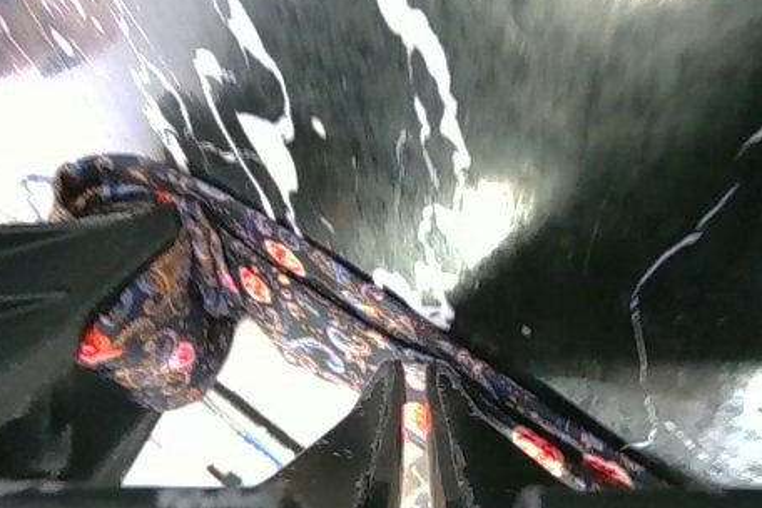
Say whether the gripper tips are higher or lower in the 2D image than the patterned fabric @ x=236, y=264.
Lower.
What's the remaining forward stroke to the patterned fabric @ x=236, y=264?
4.2 centimeters.
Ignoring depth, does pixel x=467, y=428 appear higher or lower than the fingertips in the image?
Lower.
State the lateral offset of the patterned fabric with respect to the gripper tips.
5.0 centimeters to the left.
